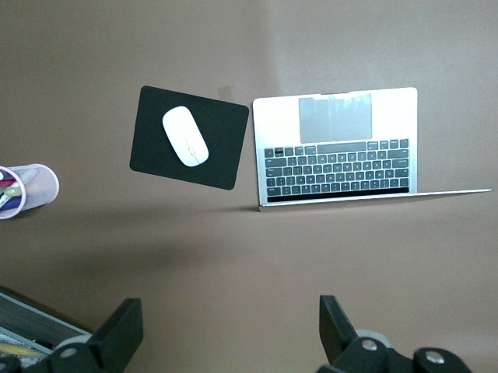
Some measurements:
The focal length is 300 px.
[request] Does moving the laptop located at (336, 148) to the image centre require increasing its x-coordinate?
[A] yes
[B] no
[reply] [B] no
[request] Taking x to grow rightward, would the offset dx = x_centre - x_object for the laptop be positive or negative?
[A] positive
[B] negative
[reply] [B] negative
